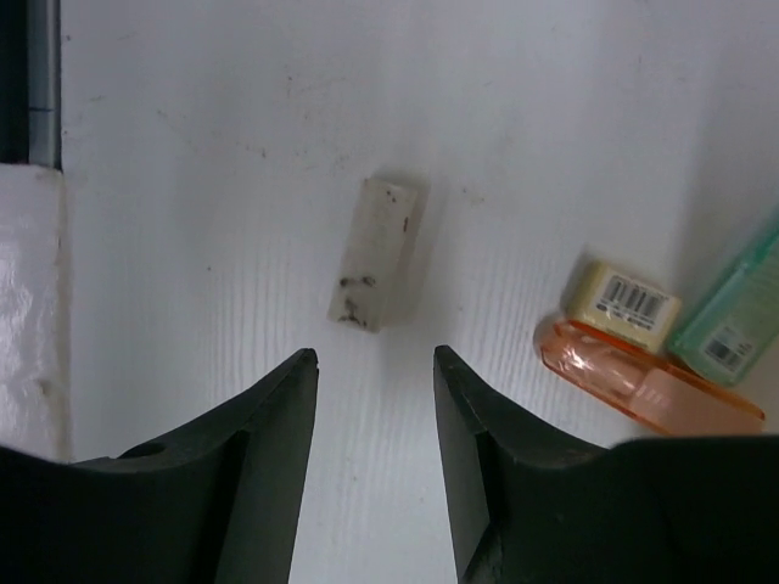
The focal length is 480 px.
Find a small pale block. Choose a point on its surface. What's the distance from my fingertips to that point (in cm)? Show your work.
Where the fingertips would meet: at (375, 357), depth ≈ 14.9 cm
Small pale block: at (385, 206), depth ≈ 17.2 cm
Ahead = object depth - fingertip depth = 17.2 - 14.9 = 2.3 cm
Right of the fingertips ≈ 0.3 cm
Down from the fingertips ≈ -5.1 cm
Distance = sqrt(ahead^2 + right^2 + down^2) = sqrt(2.3^2 + 0.3^2 + (-5.1)^2) = 5.6 cm
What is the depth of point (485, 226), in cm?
17.9
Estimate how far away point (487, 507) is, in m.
0.061
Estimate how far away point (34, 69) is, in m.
0.179
